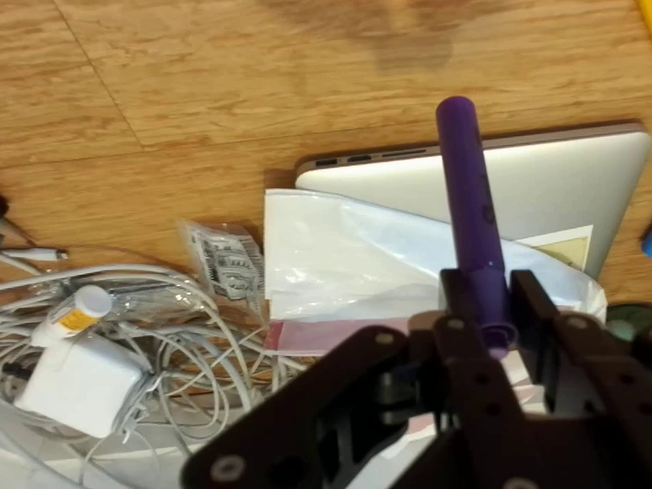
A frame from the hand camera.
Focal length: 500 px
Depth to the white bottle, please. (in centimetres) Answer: 34.5
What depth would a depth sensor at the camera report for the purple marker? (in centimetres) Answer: 17.6
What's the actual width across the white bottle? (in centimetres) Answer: 2.4
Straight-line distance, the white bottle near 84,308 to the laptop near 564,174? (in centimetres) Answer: 33.5
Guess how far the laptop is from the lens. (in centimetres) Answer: 31.4
